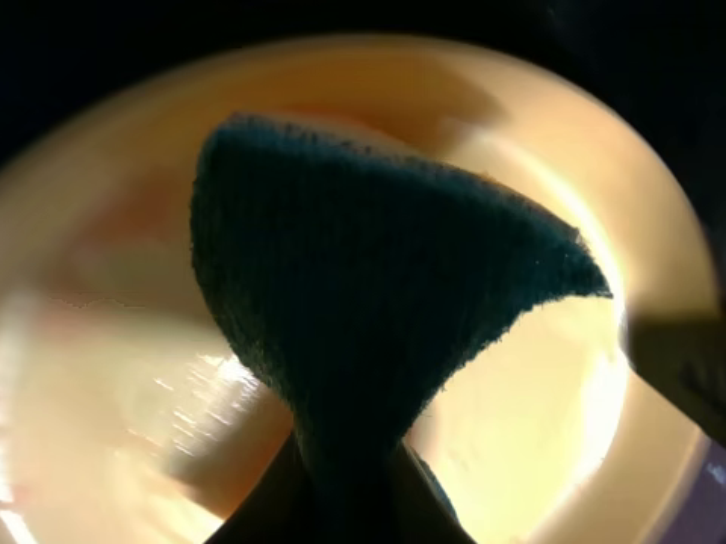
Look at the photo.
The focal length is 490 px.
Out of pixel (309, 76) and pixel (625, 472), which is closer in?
Pixel (309, 76)

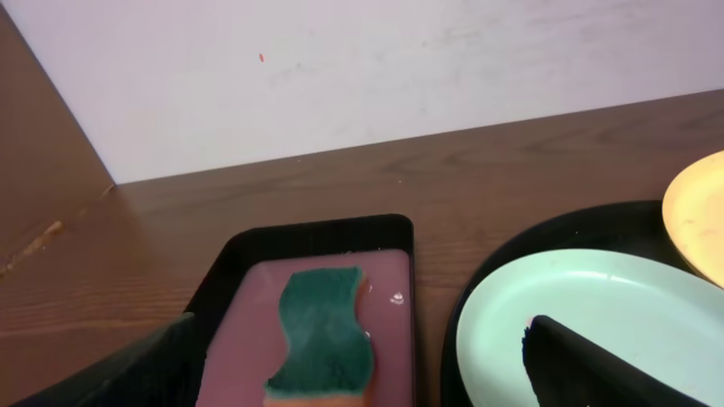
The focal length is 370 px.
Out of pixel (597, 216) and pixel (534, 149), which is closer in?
Pixel (597, 216)

